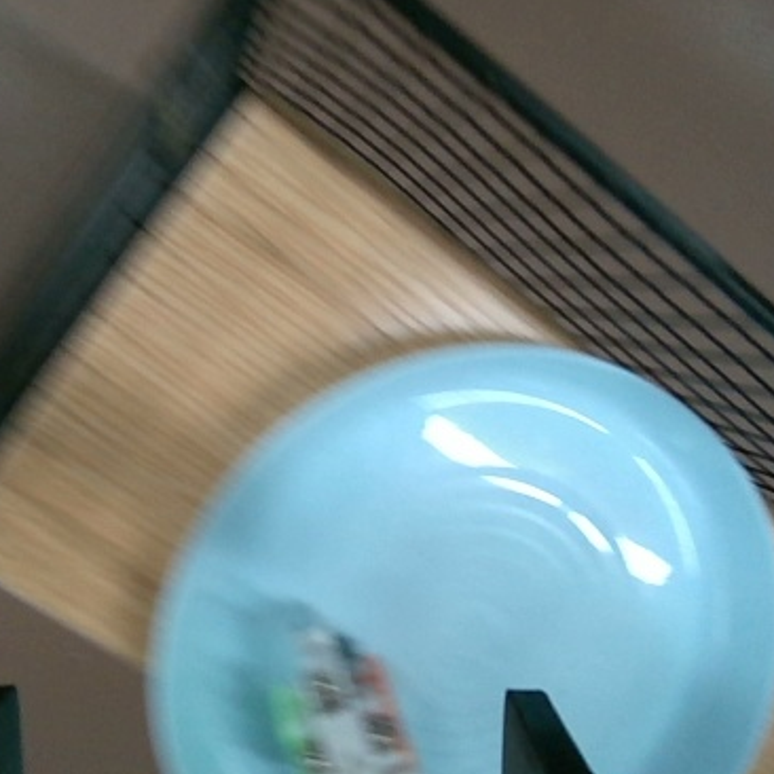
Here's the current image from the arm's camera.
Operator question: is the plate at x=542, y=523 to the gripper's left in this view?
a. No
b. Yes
a

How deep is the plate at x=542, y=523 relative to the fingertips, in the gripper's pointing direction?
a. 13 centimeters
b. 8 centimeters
b

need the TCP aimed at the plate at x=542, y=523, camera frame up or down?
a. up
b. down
a

